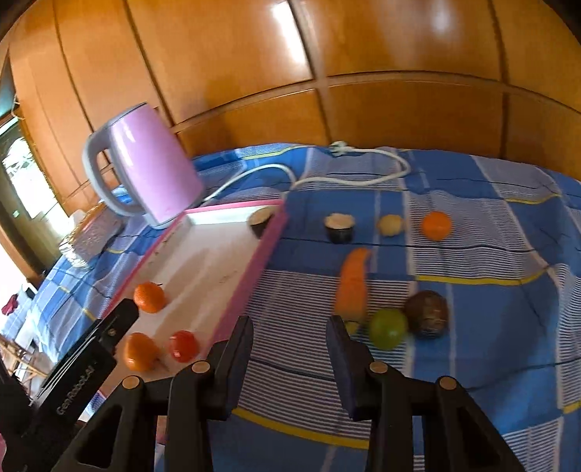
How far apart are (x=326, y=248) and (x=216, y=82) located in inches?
17.40

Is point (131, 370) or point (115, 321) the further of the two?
point (131, 370)

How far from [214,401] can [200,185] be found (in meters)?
0.448

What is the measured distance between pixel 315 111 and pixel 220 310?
0.408 meters

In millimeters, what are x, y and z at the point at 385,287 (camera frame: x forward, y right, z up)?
(211, 90, -48)

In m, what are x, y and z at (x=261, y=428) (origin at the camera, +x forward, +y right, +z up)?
(0.132, -0.021, -0.140)

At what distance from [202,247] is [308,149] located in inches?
10.97

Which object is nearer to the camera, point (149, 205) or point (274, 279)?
point (274, 279)

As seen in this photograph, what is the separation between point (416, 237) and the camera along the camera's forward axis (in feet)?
0.822

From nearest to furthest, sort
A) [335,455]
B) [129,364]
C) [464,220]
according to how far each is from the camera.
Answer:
[335,455], [129,364], [464,220]

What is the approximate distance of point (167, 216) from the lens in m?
0.409

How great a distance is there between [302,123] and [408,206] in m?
0.291

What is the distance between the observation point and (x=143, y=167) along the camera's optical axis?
35.3 cm

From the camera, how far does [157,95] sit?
0.474 metres

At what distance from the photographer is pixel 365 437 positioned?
112mm

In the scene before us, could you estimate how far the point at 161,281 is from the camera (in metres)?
0.295

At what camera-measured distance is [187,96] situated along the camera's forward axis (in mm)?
467

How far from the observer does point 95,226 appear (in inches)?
17.82

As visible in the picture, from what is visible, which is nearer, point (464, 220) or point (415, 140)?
point (464, 220)

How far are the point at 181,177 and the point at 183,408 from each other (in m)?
0.425

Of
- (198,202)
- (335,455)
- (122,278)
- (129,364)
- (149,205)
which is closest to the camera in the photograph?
(335,455)

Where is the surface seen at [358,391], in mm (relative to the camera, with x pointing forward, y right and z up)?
(65, 23, -51)

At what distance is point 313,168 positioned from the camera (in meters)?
0.427
